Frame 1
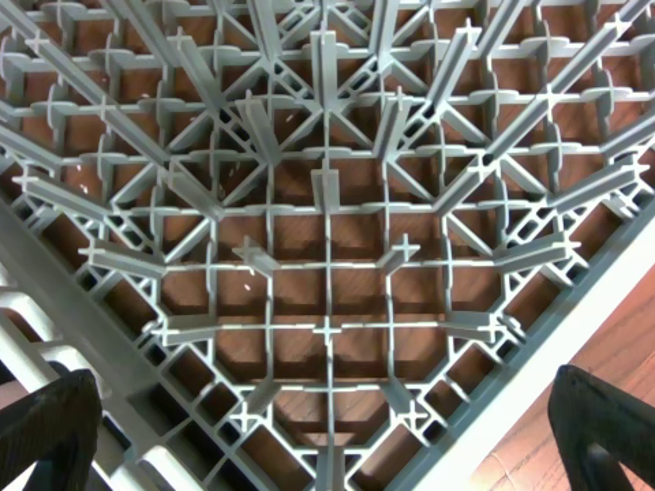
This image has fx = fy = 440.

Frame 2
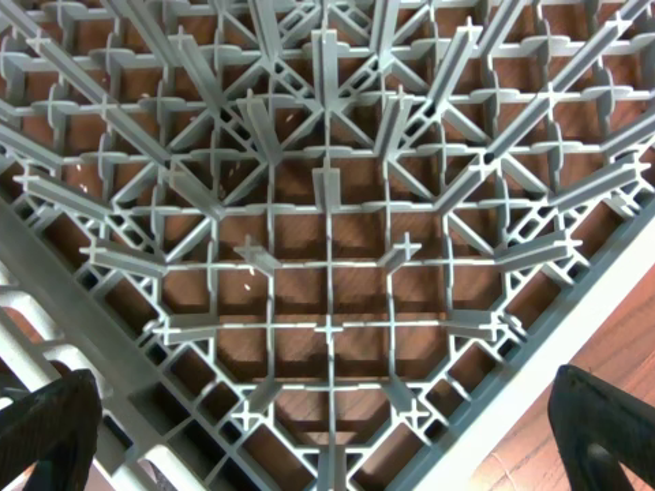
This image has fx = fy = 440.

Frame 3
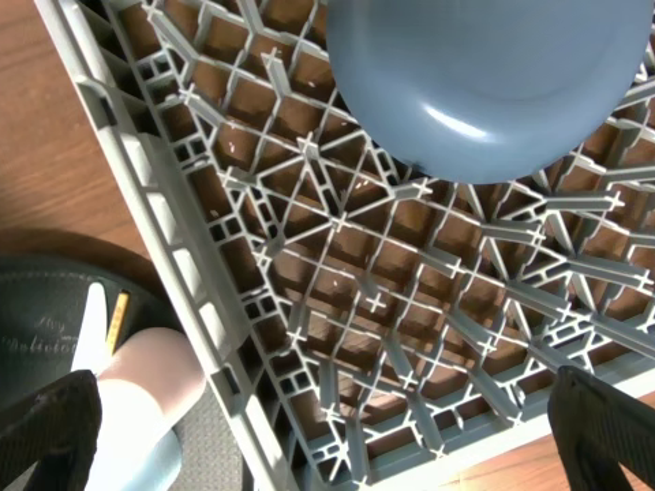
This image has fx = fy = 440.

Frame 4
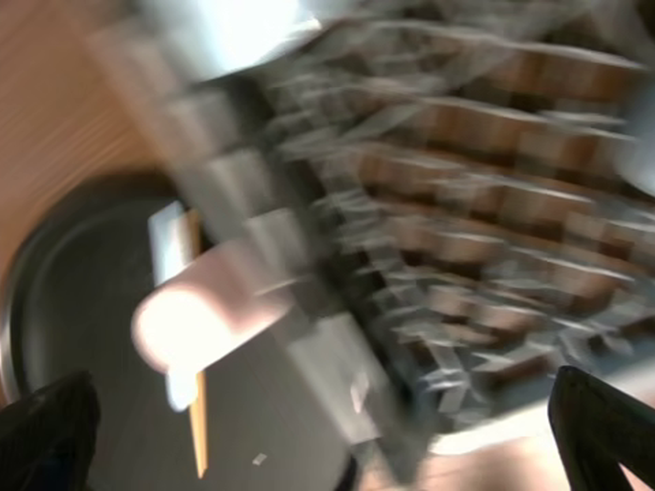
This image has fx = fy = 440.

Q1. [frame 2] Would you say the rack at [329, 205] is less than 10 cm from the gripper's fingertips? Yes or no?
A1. No

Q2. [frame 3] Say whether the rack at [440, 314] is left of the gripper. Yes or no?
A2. No

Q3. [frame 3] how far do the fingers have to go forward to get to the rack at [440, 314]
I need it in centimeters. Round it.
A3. Roughly 24 cm

